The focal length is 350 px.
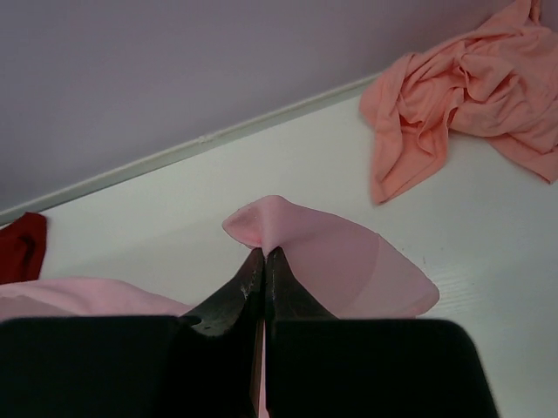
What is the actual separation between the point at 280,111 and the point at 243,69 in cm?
11.2

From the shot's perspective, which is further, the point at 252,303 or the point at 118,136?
the point at 118,136

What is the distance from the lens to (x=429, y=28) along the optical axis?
0.51 meters

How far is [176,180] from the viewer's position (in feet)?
2.01

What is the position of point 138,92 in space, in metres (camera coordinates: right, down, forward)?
(-0.215, -0.179, 0.516)

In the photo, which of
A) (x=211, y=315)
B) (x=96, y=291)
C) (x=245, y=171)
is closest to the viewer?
(x=211, y=315)

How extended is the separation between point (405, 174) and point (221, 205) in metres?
0.29

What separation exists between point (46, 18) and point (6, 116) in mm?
199

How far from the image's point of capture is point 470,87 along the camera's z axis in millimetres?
449

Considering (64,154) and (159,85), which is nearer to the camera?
(159,85)

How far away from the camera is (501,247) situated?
1.396ft

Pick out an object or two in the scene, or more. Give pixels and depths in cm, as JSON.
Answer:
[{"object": "red tee", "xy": [22, 248], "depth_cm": 63.4}]

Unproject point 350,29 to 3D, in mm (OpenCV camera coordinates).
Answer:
(99, -258, 484)

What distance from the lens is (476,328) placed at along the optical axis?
1.322 ft

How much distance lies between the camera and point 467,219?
44.9cm

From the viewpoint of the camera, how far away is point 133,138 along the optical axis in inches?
23.95

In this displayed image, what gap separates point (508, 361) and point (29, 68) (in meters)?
0.69

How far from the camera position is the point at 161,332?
0.03 m
